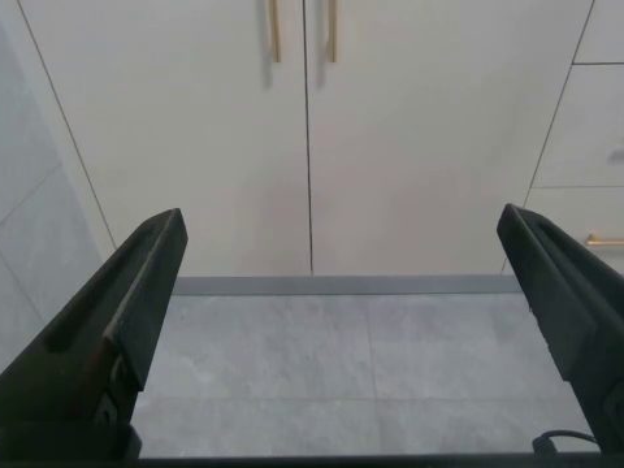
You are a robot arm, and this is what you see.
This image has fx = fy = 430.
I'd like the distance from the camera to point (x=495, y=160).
0.756 meters
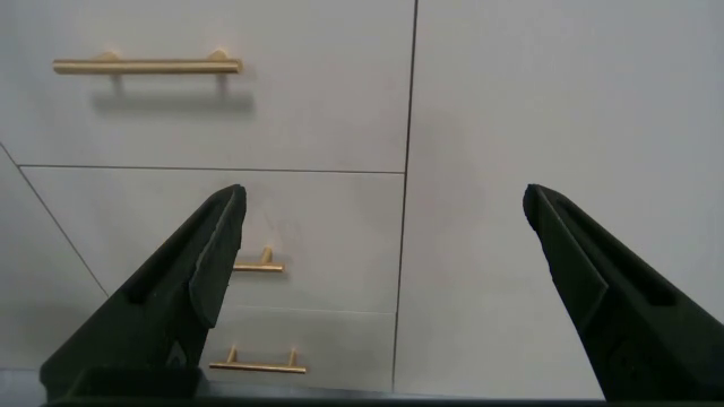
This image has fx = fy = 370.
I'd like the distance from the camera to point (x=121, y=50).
0.306 meters
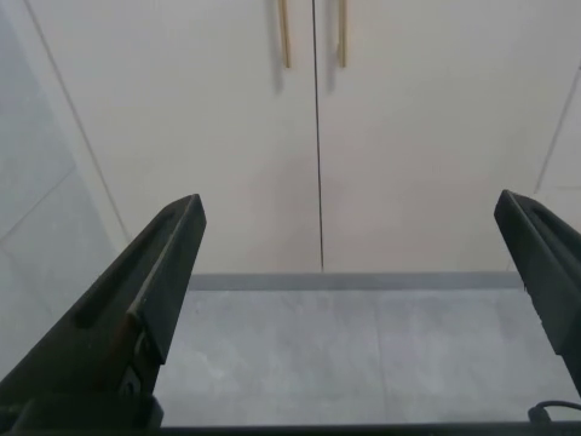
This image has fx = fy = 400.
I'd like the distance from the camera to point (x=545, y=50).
0.561 meters
